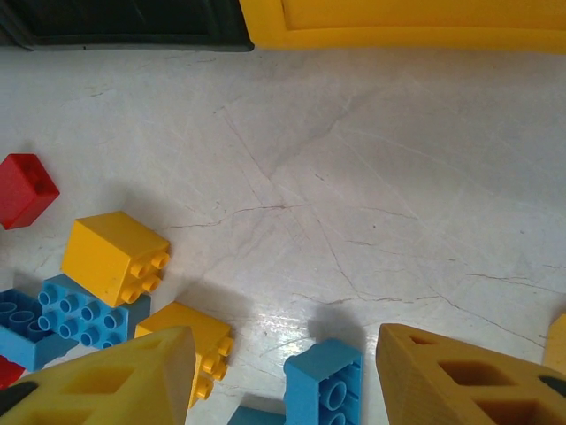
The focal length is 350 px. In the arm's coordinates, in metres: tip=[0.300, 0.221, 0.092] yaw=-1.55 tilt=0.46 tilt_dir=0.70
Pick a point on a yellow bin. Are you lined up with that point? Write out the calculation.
Yellow bin: at (398, 26)
Spot straight below the gripper: (332, 268)
Error right in the image ≈ 0.028 m
Error up in the image ≈ 0.093 m
Image right, in the arm's axes = (cos(yaw), sin(yaw)) = (cos(-1.55), sin(-1.55)) = (0.021, -1.000)
Image up, in the arm's axes = (-sin(yaw), cos(yaw)) = (1.000, 0.021)
Move = error right · image right + error up · image up = 0.028 · (0.021, -1.000) + 0.093 · (1.000, 0.021) = (0.094, -0.026) m
New position = tip + move = (0.300, 0.221) + (0.094, -0.026) = (0.394, 0.195) m
Length of the move = √(0.094² + (-0.026)²) = 0.098 m
Lined up (within 0.02 m)? 0.098 ≥ 0.02, so no
